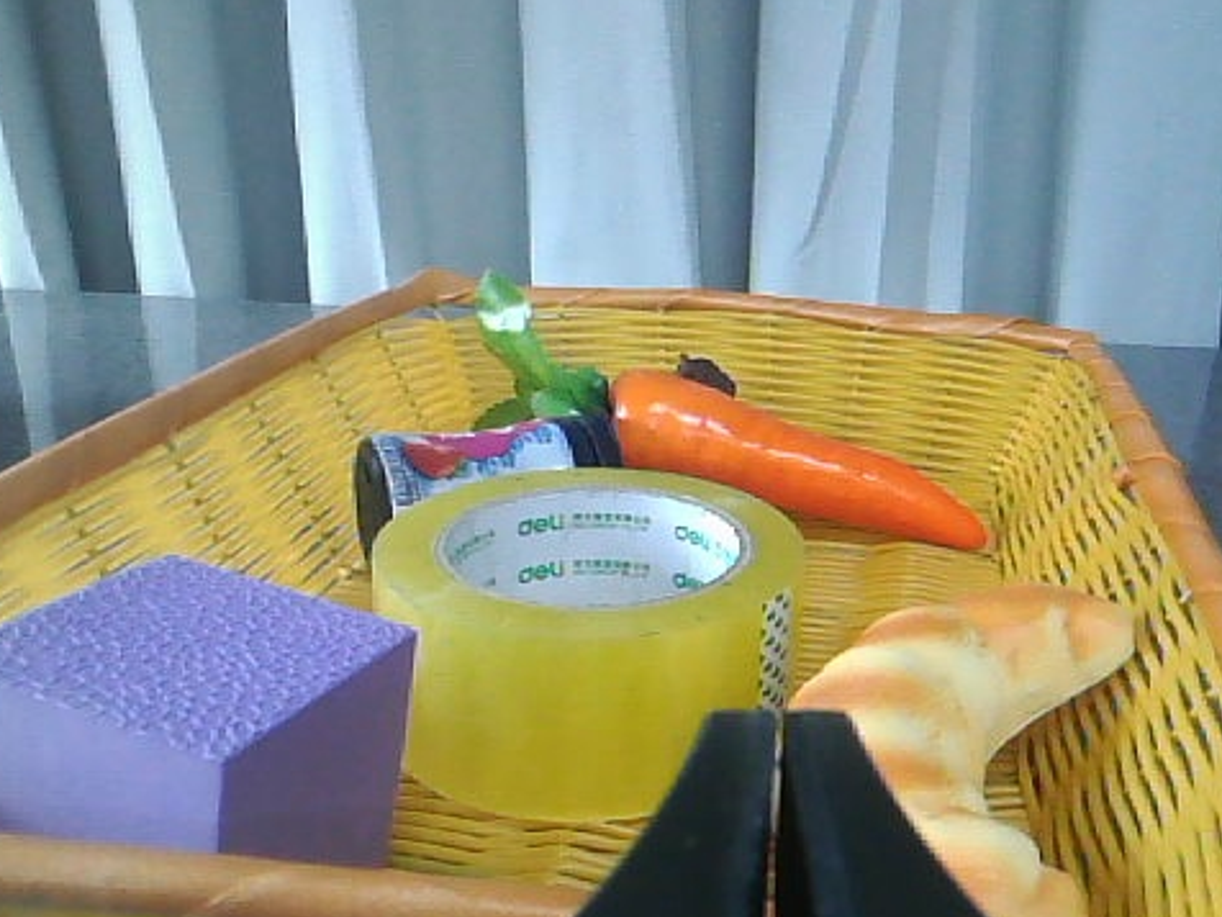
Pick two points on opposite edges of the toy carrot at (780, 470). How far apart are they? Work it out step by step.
Physical span: about 18.2 cm
Opposite edges: (497, 353), (968, 548)
Span in the image = sqrt((968 - 497)^2 + (548 - 353)^2) = 510 px
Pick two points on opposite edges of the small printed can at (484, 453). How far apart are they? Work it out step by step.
Physical span: about 8.0 cm
Opposite edges: (356, 499), (593, 416)
Span in the image = sqrt((593 - 356)^2 + (499 - 416)^2) = 251 px
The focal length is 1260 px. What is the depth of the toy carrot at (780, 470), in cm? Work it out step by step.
Distance = focal length * physical span / span in the image = 1260 * 18.2 / 510 = 45.0 cm
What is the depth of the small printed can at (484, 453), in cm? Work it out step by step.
Distance = focal length * physical span / span in the image = 1260 * 8.0 / 251 = 40.2 cm
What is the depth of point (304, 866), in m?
0.185
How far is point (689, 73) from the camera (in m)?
0.701
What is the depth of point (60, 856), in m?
0.186
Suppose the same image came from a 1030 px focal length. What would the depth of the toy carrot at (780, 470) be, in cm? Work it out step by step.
Distance = focal length * physical span / span in the image = 1030 * 18.2 / 510 = 36.8 cm
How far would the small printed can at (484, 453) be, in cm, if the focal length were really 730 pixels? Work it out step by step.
Distance = focal length * physical span / span in the image = 730 * 8.0 / 251 = 23.3 cm
